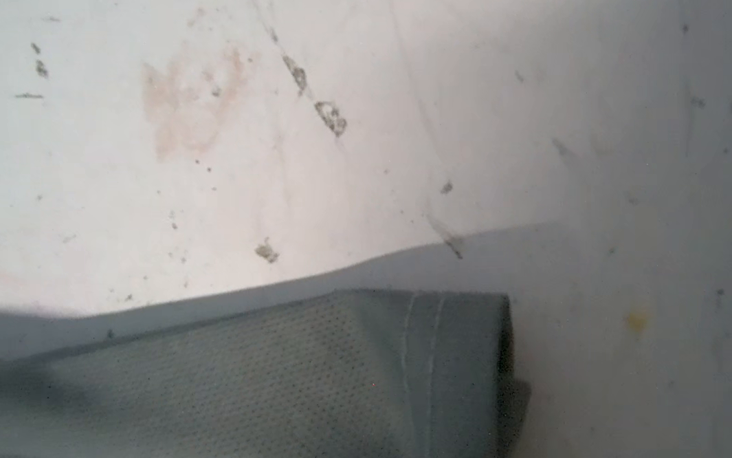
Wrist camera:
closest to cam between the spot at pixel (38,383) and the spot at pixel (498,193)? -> The spot at pixel (498,193)
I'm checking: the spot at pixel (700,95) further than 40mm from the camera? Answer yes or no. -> Yes
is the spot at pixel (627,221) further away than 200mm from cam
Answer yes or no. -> No
